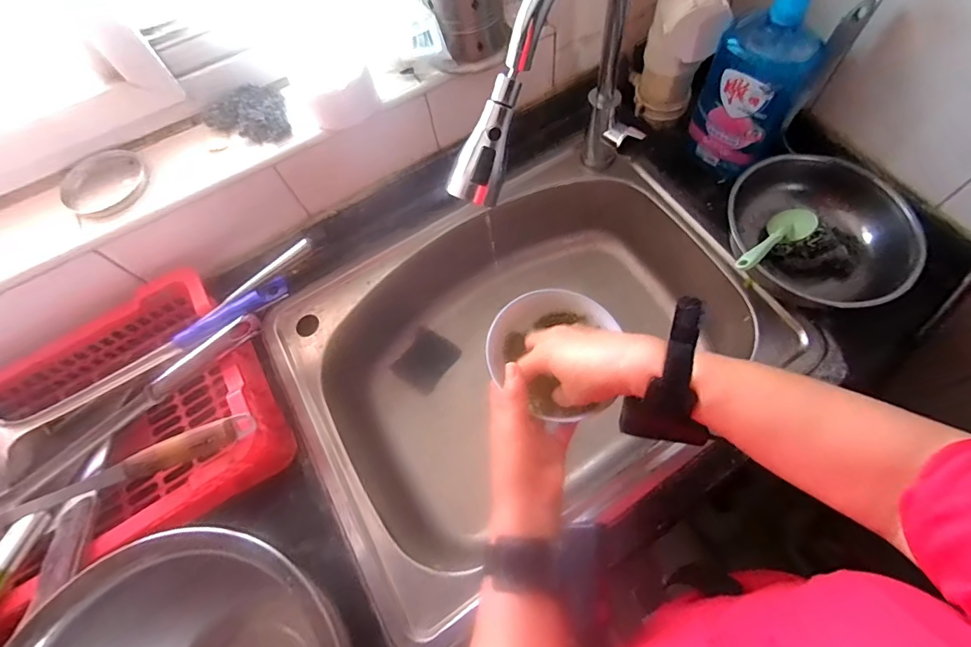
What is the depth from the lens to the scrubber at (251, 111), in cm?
55.1
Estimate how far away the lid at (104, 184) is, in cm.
52.9
